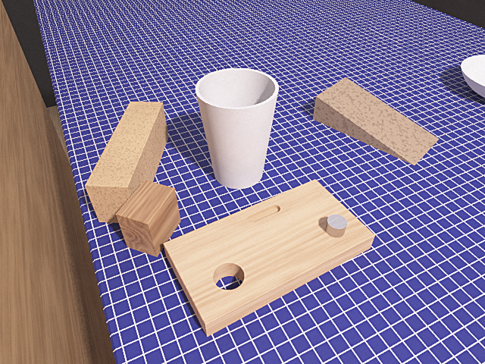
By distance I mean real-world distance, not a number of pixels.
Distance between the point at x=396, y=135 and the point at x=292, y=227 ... 202 mm
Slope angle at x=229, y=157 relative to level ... 84°
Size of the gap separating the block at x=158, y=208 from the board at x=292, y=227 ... 7 mm
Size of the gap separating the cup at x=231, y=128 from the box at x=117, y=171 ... 57 mm
